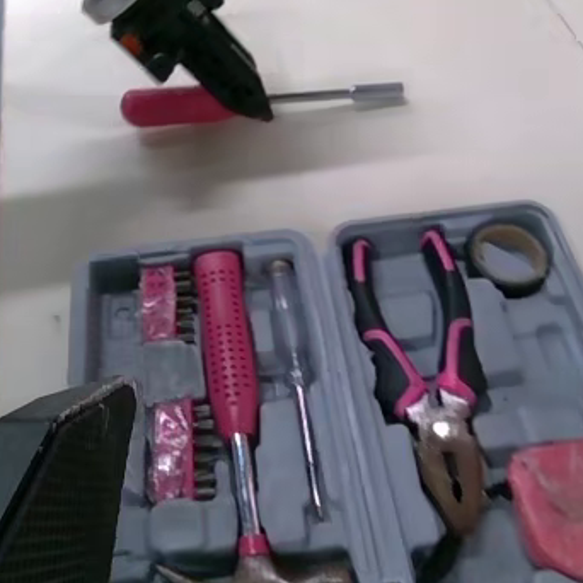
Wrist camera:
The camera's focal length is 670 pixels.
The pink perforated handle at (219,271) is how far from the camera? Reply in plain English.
Around 334mm.
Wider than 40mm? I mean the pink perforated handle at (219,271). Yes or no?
no
